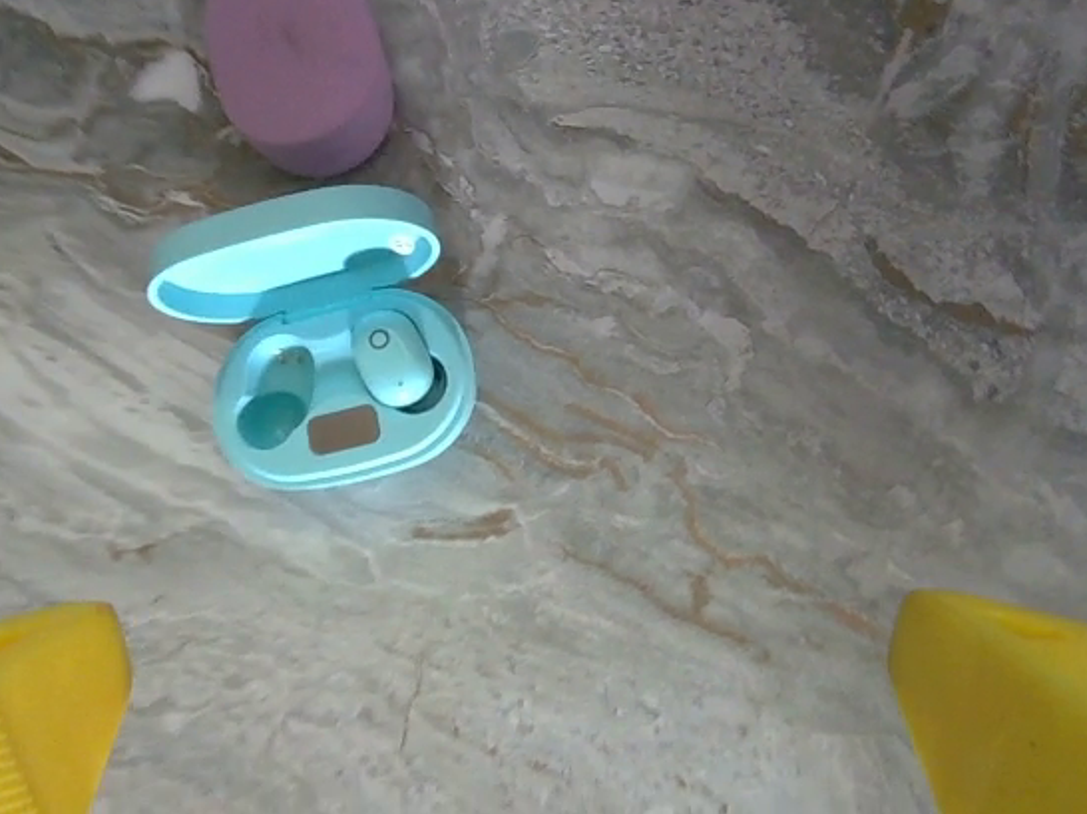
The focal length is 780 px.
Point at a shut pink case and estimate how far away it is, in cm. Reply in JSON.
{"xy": [297, 52], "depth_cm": 18.2}
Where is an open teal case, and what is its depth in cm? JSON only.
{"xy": [331, 460], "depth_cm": 16.5}
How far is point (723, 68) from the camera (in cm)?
19.5
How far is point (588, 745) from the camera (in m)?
0.16
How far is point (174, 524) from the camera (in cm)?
18.5
